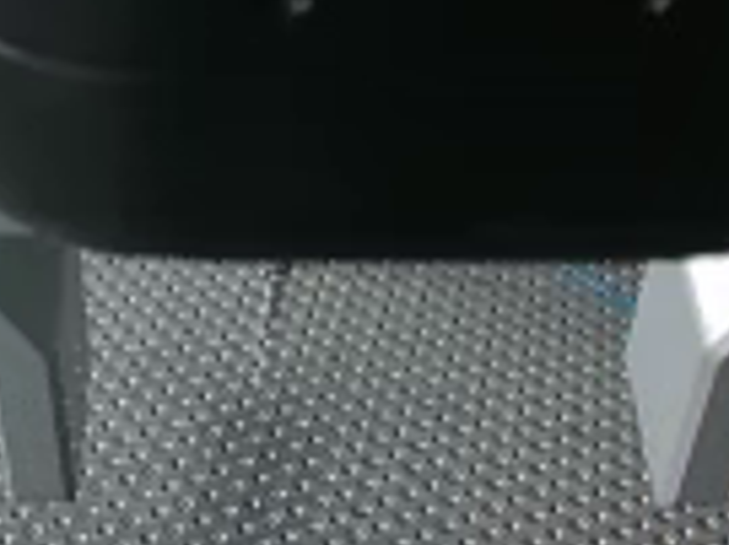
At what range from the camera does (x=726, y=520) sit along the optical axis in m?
0.787

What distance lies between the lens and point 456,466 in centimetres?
79.7

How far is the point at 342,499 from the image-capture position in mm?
761

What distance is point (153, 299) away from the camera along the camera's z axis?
2.948 ft

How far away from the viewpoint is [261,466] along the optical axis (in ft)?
2.543

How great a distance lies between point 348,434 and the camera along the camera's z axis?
0.809m

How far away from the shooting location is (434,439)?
0.816 meters

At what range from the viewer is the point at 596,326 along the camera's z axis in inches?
36.72

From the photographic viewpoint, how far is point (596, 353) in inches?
35.79
